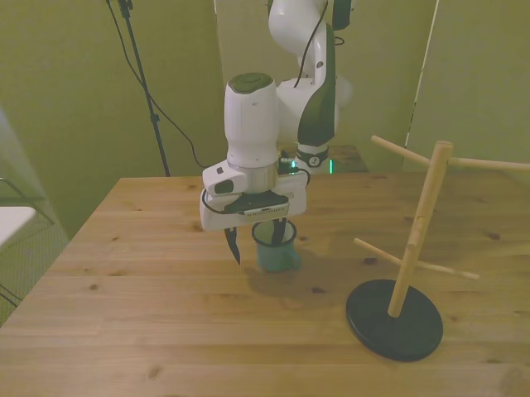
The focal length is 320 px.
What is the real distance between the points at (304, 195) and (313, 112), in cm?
15.5
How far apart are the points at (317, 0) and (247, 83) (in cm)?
30.7
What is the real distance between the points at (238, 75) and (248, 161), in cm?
13.2
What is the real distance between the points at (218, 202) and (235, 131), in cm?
13.3
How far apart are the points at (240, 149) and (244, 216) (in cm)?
13.4
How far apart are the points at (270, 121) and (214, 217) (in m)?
0.196
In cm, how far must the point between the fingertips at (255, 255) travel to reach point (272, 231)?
6.3
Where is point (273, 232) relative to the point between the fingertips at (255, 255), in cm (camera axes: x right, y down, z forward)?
3.6, -4.8, -2.7
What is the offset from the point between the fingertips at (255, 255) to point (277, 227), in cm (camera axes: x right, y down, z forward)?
4.3, -5.9, -3.2
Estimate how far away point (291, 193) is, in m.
0.593
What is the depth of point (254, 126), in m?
0.482
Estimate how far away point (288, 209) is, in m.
0.606
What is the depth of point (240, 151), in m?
0.509
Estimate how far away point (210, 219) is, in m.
0.567
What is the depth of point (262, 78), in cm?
47.9
